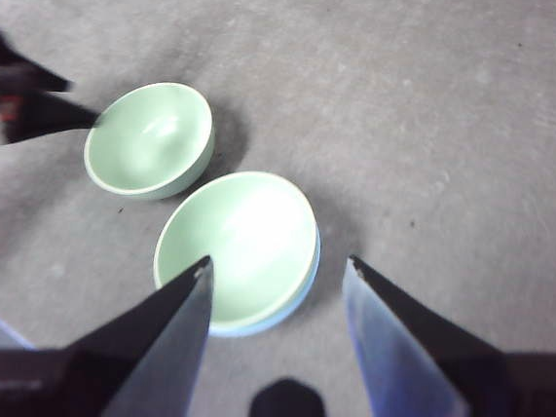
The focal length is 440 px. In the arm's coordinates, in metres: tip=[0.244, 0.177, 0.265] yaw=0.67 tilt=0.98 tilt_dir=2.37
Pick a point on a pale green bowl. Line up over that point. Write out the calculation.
Pale green bowl: pixel (150, 148)
Where the gripper would land: (336, 397)
Error right in the image ≈ -0.193 m
Error up in the image ≈ 0.255 m
Image right, in the arm's axes = (cos(yaw), sin(yaw)) = (cos(0.67), sin(0.67)) = (0.784, 0.621)
Image up, in the arm's axes = (-sin(yaw), cos(yaw)) = (-0.621, 0.784)
Move = error right * image right + error up * image up = -0.193 * (0.784, 0.621) + 0.255 * (-0.621, 0.784) = (-0.310, 0.080) m
Target = tip + move = (0.244, 0.177) + (-0.310, 0.080) = (-0.066, 0.257) m
Distance to move = sqrt((-0.310)^2 + 0.080^2) = 0.320 m
Lined up already (within 0.02 m)? 0.320 >= 0.02, so no
